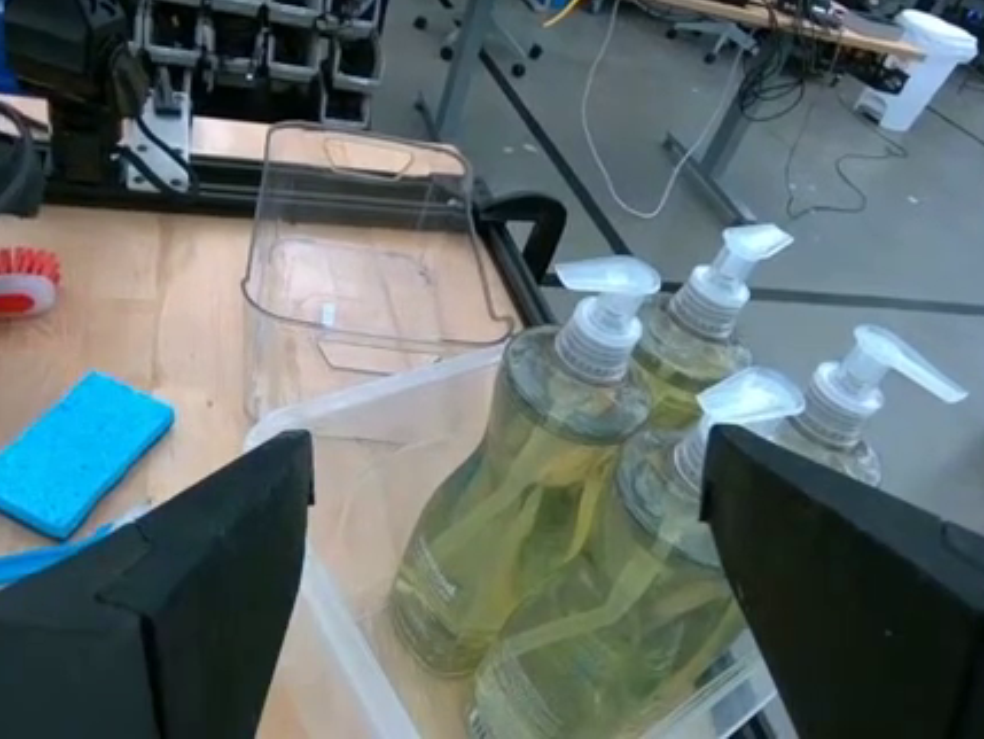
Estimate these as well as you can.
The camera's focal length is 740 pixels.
> left/right distance from the fingertips to the sponge at (47, 478)
Tell me briefly.
That's 22.3 cm left.
> left/right distance from the fingertips to the soap bottle at (501, 531)
Tell me briefly.
That's 1.9 cm right.
> Tell me the along-axis distance from the gripper's tips to the sponge at (47, 478). Tell me briefly.
Something like 25.5 cm.
> How far does the hand need to go straight ahead to be even with the soap bottle at (501, 531)? Tell me briefly.
16.4 cm.
> Up or down from the gripper's aim in the wrist cam: how far to the soap bottle at (501, 531)? Tell me briefly.
Just 13.2 cm down.
> Which direction along the image's vertical axis must the gripper shift to point at the sponge at (47, 478)? Tell me briefly.
Down.
